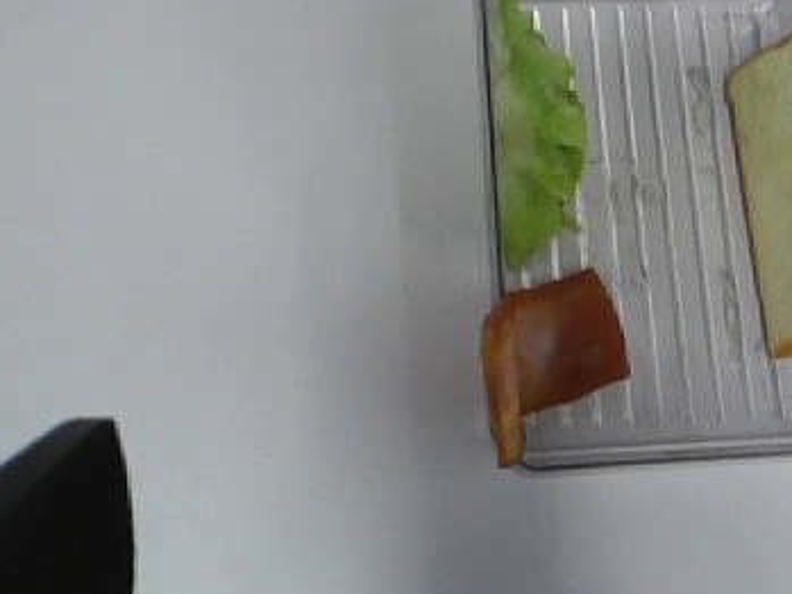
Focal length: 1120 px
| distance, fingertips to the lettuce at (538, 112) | 22.4 centimeters |
